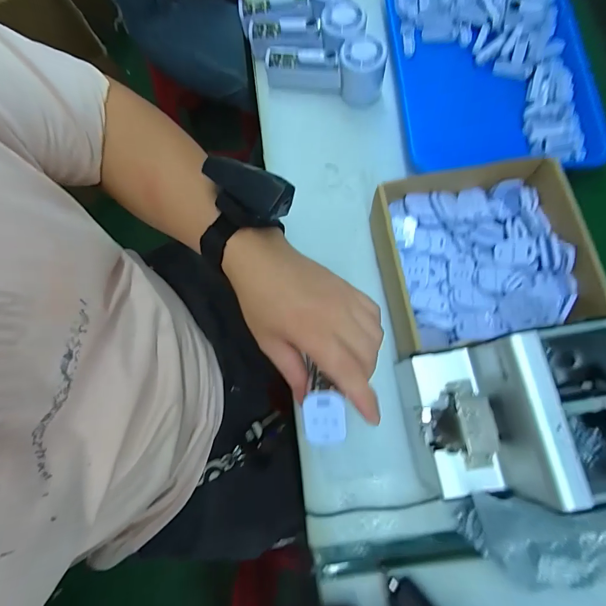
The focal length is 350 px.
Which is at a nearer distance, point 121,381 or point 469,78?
point 121,381

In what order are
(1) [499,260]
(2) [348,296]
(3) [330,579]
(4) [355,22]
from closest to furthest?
(2) [348,296] → (3) [330,579] → (1) [499,260] → (4) [355,22]

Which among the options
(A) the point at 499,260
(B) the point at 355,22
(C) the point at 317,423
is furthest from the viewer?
(B) the point at 355,22

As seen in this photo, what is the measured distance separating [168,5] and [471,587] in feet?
3.814

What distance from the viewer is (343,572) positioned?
0.352 m

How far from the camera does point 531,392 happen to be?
0.254 metres

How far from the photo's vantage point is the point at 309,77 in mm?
463

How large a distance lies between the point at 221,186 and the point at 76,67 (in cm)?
16.0

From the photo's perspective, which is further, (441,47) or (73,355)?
(441,47)

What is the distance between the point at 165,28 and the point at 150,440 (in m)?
0.843

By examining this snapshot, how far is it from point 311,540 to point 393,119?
1.783 feet

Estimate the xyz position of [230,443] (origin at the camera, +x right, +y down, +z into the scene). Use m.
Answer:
(-0.095, 0.185, 0.456)

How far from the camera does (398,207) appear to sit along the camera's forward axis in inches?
15.76

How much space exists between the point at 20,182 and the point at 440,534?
0.462 metres

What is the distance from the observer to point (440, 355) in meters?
0.322

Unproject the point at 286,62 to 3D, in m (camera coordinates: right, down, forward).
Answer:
(-0.021, -0.314, 0.464)

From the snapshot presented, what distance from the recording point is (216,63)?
78.1 centimetres

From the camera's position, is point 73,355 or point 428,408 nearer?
point 73,355

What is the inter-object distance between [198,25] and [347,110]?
0.516 m

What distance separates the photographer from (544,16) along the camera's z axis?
0.488m

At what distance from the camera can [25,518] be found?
21.4 centimetres

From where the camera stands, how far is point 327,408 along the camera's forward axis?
238 millimetres

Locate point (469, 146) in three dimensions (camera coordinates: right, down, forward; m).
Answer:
(0.247, -0.231, 0.518)
